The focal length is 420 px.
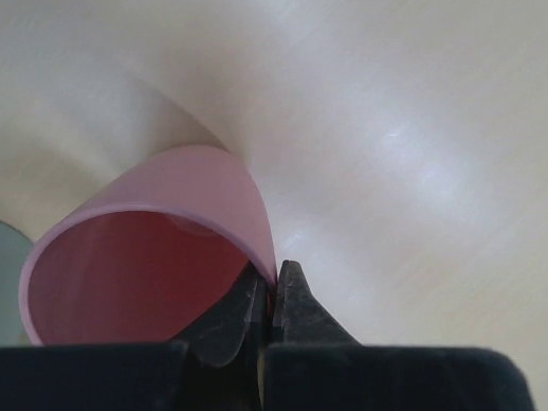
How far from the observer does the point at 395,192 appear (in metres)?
0.246

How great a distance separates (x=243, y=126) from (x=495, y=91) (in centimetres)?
14.2

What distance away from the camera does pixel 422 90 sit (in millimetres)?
223

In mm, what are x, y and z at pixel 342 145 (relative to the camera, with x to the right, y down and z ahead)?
(38, -33, 231)

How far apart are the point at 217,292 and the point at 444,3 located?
17.9cm

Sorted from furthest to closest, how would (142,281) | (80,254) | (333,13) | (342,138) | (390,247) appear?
(390,247)
(342,138)
(333,13)
(142,281)
(80,254)

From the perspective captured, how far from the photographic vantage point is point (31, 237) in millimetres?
230

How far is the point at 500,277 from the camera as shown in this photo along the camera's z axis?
11.23 inches

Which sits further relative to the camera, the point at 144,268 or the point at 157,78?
the point at 157,78

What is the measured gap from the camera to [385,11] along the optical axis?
0.204 meters

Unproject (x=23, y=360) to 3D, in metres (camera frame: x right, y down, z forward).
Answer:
(-0.020, 0.013, 0.034)

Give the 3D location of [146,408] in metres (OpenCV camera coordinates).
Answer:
(-0.011, 0.017, 0.034)

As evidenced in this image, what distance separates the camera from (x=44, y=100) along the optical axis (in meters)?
0.203

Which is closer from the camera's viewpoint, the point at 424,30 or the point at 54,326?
the point at 54,326

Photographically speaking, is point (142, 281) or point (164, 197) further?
point (142, 281)

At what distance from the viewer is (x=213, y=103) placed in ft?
0.698

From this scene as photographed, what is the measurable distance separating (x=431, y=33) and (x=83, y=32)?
168 millimetres

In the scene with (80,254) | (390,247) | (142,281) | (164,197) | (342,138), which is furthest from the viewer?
(390,247)

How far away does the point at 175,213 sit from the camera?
0.370 feet

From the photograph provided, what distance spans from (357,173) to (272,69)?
0.075 m

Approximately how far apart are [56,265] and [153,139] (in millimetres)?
98

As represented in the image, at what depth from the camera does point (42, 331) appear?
12.5 cm

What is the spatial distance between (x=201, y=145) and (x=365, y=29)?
0.101 metres
